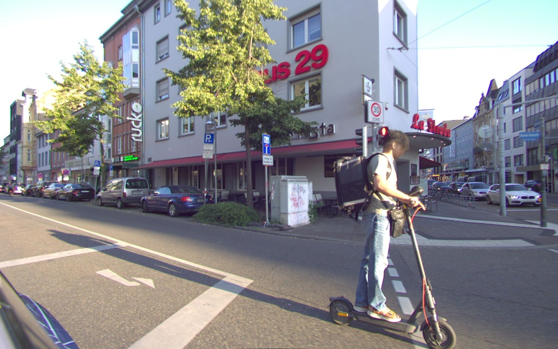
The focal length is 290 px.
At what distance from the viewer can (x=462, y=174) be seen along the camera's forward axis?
74.5 m

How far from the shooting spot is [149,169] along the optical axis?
64.6 ft

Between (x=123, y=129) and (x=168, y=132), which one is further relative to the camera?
(x=123, y=129)

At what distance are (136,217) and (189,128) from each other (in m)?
8.78

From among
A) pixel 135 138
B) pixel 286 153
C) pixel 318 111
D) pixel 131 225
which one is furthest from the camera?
pixel 135 138

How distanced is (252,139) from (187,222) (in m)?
4.21

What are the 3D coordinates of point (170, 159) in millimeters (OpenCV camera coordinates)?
(-7802, -1000, 21680)

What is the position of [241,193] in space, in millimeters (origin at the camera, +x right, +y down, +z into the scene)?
(-1886, 1094, 16414)

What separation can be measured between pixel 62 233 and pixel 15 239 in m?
1.04

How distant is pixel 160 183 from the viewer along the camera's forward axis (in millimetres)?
22526

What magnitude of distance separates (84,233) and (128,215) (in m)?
5.35

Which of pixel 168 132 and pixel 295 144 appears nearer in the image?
pixel 295 144

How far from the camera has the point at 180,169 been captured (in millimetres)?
20625

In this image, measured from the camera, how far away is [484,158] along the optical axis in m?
64.7

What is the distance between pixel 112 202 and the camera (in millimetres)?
16979

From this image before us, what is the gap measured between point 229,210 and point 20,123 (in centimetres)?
7820

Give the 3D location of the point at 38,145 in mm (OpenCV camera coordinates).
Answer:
(-41177, -4781, 50542)

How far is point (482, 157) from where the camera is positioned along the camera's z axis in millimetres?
65083

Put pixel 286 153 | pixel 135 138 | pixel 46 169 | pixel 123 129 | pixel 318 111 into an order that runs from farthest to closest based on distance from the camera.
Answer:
pixel 46 169, pixel 123 129, pixel 135 138, pixel 318 111, pixel 286 153

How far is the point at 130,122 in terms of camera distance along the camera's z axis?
78.2ft

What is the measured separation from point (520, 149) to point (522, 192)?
41.9m

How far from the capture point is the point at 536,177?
4664cm

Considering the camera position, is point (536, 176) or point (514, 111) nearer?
point (536, 176)
